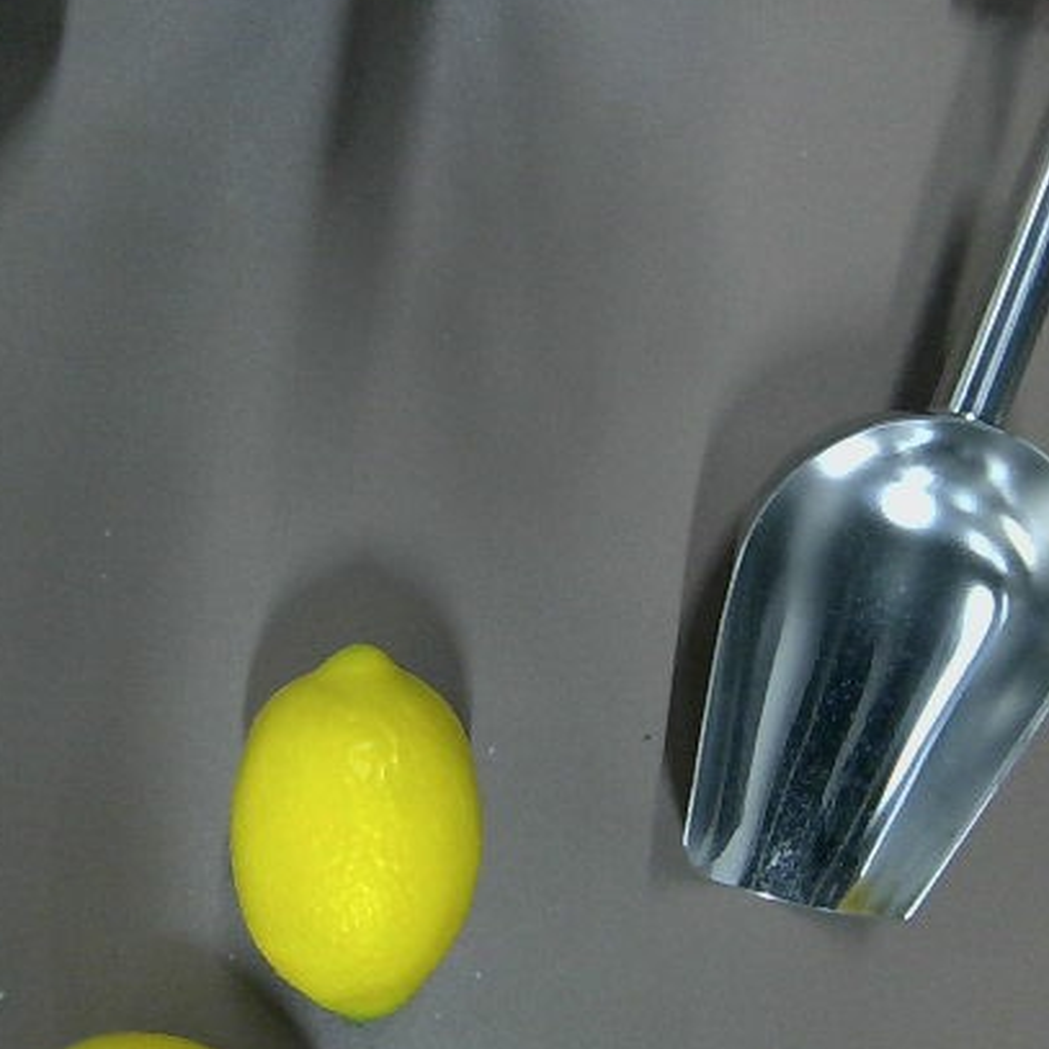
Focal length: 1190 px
Exceeds 1.3 inches in width: the lemon @ (356, 800)? Reply YES or NO.
YES

If you measured the lemon @ (356, 800) with a tape, what would you get along its longest side, in inches?
Approximately 3.5 inches

distance camera the lemon @ (356, 800)
Give it in inches.
Approximately 11.0 inches

How far from the camera would you say the metal scoop @ (913, 596) is, in inches?
Approximately 12.8 inches

Work out how far the metal scoop @ (913, 596) is from the lemon @ (356, 800). Give it in inches.
Approximately 6.4 inches

